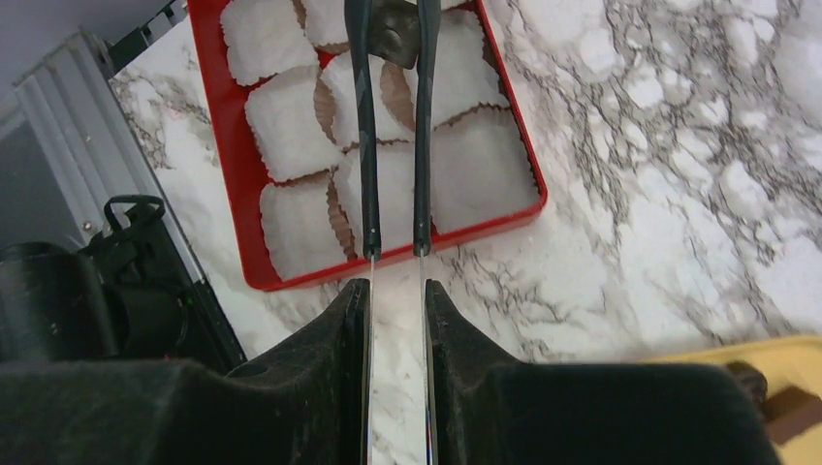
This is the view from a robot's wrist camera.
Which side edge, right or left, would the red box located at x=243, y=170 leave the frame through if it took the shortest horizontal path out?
Left.
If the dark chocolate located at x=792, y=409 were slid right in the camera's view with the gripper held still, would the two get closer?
No.
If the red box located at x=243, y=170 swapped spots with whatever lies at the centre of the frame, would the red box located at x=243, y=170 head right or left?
Right.
